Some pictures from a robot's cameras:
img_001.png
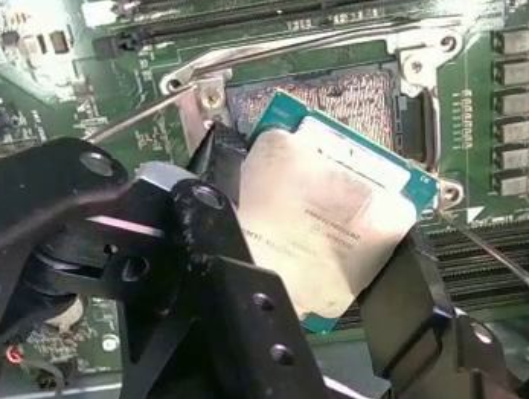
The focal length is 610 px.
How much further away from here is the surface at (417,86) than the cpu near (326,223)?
about 66 mm
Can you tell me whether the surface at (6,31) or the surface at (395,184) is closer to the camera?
the surface at (395,184)
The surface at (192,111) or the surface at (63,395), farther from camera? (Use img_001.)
the surface at (63,395)
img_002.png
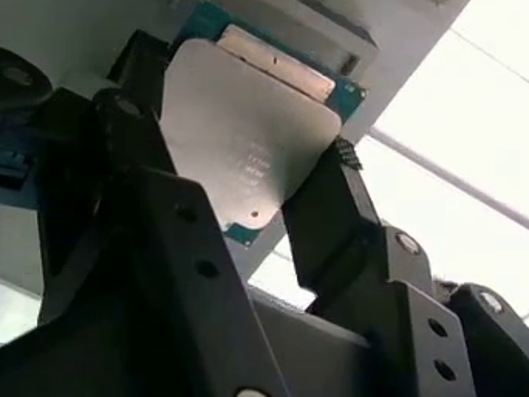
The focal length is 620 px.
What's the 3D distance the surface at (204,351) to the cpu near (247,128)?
about 82 mm
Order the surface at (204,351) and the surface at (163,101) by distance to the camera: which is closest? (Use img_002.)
the surface at (204,351)
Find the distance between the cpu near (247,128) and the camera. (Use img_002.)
about 144 mm
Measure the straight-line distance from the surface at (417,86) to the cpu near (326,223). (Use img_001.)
about 88 mm
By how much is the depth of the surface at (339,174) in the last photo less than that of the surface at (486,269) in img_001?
97 mm
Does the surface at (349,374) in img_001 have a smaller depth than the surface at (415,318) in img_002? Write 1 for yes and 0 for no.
0
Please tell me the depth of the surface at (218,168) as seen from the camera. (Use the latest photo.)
about 149 mm
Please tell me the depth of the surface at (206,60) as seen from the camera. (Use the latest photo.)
about 133 mm
